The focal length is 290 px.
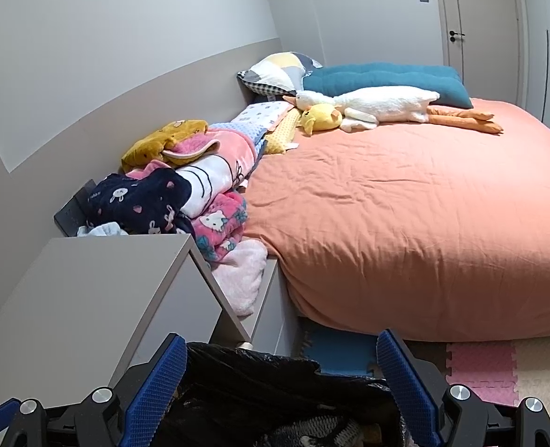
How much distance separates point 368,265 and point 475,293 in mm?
341

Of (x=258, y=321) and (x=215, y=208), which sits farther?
(x=215, y=208)

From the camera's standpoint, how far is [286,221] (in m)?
0.855

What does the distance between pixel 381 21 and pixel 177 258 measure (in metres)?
2.744

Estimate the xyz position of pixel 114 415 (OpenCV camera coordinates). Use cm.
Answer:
(-4.8, 5.4, 6.0)

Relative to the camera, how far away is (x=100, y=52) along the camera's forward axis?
0.686 meters

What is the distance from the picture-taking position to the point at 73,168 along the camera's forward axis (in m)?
0.660

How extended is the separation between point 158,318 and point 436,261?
671mm

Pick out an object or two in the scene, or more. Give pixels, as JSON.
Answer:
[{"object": "door", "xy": [483, 6]}]

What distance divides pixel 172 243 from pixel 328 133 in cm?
107.9

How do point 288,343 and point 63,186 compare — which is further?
point 288,343

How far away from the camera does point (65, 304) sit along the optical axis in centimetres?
37.3

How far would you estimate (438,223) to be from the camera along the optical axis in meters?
0.728

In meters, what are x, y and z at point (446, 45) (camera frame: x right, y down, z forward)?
(1.553, -1.739, 1.947)

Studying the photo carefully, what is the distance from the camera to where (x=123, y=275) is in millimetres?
389

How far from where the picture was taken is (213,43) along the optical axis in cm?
134.2

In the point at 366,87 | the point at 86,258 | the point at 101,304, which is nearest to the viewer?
the point at 101,304

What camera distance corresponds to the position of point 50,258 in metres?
0.511
